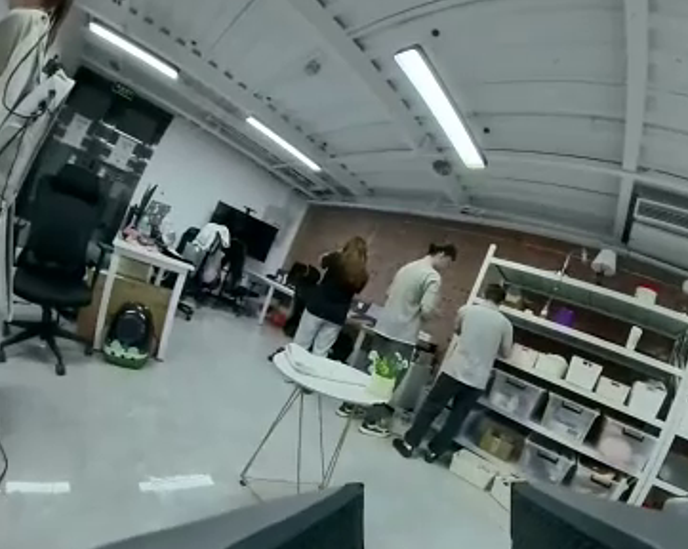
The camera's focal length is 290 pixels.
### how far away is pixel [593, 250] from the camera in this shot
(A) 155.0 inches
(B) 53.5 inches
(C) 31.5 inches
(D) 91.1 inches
(D)

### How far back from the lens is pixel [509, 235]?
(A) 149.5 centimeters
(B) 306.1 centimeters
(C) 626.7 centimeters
(B)

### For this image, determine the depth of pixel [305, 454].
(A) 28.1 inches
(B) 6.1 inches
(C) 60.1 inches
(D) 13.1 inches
(C)

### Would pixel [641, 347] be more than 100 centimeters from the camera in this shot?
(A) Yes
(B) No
(A)

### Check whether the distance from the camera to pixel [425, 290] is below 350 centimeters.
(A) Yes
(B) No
(A)

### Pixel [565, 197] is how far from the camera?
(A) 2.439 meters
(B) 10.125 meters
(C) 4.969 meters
(A)

